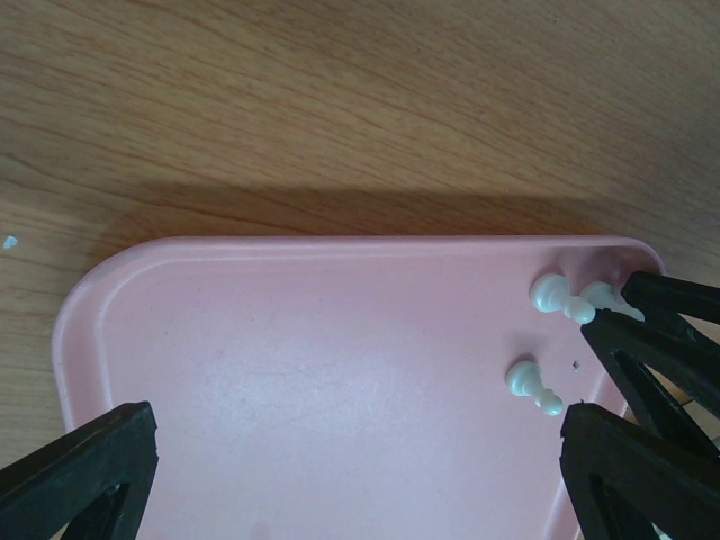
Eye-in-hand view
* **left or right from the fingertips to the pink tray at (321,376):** left
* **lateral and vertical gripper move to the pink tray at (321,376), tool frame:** left: 1.4 centimetres, down: 2.9 centimetres
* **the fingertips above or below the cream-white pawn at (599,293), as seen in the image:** below
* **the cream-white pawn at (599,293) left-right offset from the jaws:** right: 9.8 centimetres
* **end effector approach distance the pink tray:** 5.6 centimetres
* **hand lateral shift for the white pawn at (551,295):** right: 7.5 centimetres
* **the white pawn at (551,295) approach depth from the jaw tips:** 7.9 centimetres
